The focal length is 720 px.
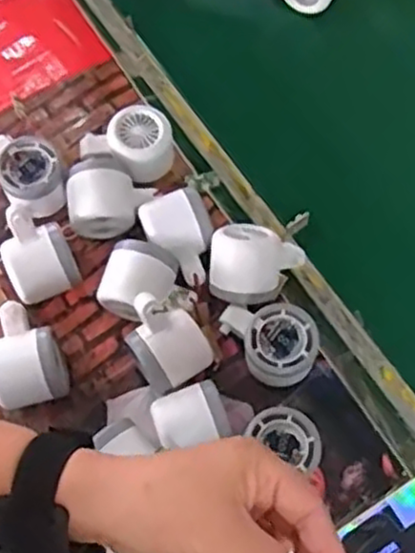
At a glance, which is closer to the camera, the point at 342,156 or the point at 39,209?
the point at 39,209

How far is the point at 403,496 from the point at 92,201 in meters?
0.352

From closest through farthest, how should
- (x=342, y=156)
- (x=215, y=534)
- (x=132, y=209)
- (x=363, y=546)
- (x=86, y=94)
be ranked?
(x=215, y=534)
(x=363, y=546)
(x=132, y=209)
(x=86, y=94)
(x=342, y=156)

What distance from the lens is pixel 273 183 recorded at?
866 mm

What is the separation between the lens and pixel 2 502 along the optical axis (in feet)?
1.080

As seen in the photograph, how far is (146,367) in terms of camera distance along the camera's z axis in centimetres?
57.6

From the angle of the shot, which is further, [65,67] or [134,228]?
[65,67]

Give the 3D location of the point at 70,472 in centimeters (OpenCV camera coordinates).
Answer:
(-6.3, 9.0, 32.8)

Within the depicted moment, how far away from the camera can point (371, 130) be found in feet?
2.688

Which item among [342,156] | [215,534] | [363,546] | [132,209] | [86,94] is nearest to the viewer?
[215,534]

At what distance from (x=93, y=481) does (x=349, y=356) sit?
343 mm

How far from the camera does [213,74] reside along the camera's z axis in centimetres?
86.1

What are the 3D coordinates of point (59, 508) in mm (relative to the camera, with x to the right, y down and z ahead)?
(-67, 105, 325)

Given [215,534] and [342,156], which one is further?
[342,156]

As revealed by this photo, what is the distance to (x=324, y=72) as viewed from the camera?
827 mm

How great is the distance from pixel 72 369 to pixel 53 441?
0.272 metres

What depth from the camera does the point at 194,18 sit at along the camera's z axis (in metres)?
0.854

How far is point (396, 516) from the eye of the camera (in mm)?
565

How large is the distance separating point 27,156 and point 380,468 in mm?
400

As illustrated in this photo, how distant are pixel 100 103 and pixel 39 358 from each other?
28.8cm

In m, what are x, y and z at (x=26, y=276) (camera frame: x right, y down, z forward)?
(-0.152, 0.001, 0.606)

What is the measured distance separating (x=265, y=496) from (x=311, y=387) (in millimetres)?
279

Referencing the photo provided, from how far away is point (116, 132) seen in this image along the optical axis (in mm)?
651
